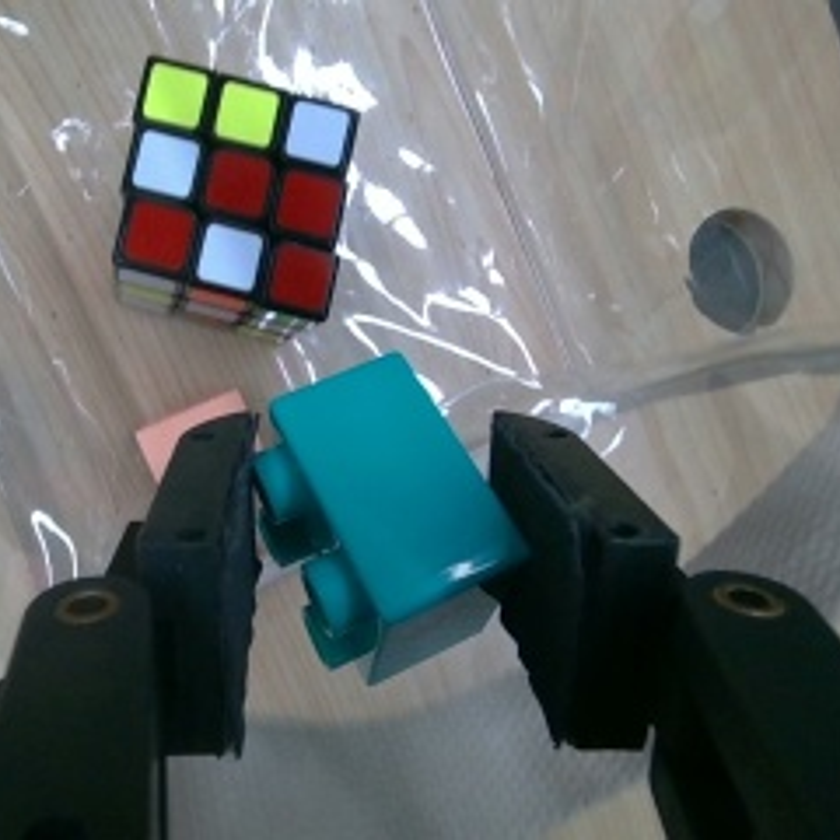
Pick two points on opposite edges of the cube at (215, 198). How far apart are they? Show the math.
Real size ≈ 5.5 cm
Opposite edges: (123, 178), (339, 226)
Size in pixels = √((339 - 123)² + (226 - 178)²) = 221 px
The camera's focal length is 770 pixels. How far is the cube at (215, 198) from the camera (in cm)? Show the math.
Distance = focal length · real size / size in pixels = 770 · 5.5 / 221 = 19.2 cm
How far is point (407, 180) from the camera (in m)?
0.264
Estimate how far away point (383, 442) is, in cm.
9.6
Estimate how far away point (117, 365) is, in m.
0.241
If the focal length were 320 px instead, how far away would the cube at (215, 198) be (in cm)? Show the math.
Distance = focal length · real size / size in pixels = 320 · 5.5 / 221 = 8.0 cm
